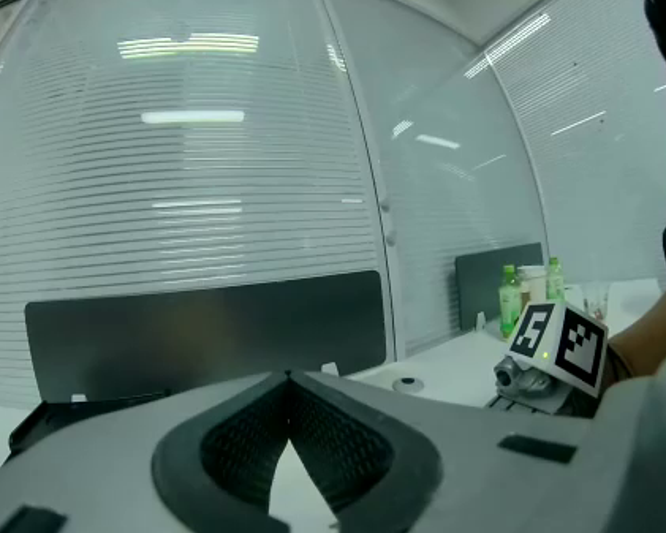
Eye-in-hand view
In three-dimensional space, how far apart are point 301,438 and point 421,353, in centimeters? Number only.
66.2
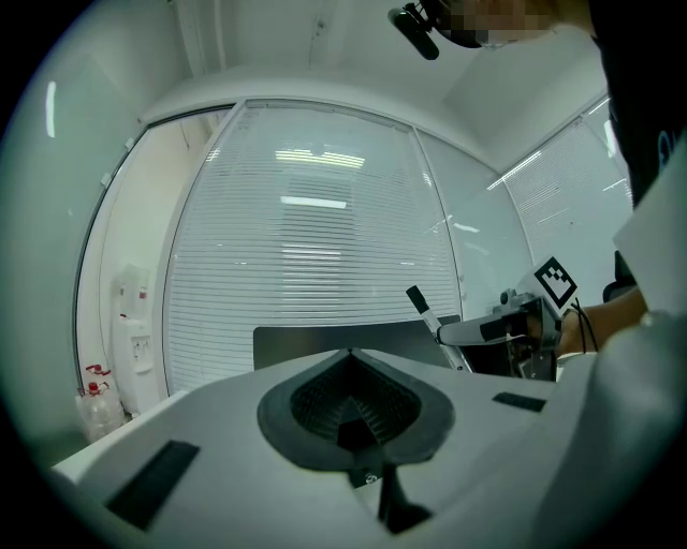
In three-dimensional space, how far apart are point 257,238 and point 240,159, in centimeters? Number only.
44.4
